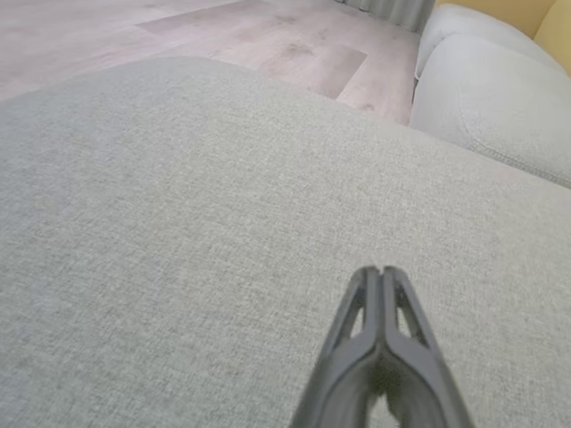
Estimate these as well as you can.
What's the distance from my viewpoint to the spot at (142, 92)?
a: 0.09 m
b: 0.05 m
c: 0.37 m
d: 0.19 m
c
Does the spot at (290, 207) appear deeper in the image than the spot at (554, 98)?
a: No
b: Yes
a
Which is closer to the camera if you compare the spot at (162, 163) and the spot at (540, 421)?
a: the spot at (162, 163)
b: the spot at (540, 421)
b
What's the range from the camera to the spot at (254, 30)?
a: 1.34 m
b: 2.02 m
b
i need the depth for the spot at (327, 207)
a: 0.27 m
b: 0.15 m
a
